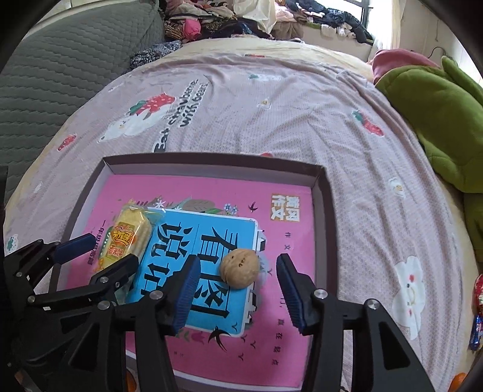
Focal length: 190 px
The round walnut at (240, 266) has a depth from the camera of 14.0cm.
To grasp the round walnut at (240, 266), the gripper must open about 3.2cm.
